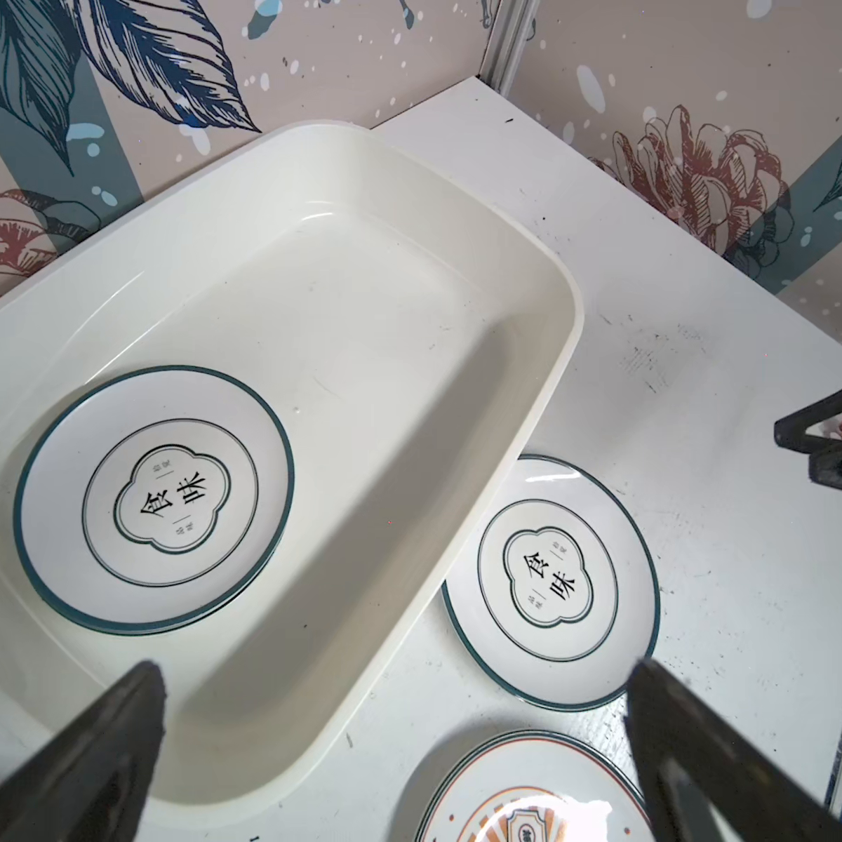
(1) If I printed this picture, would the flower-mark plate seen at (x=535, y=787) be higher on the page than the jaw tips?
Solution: No.
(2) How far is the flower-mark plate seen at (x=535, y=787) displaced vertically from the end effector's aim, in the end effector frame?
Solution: Down by 26.5cm.
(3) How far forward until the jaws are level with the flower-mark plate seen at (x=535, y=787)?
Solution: Roughly 11.5cm.
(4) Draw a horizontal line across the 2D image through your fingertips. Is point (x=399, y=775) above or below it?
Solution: Below.
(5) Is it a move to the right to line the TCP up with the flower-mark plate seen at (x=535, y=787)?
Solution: Yes.
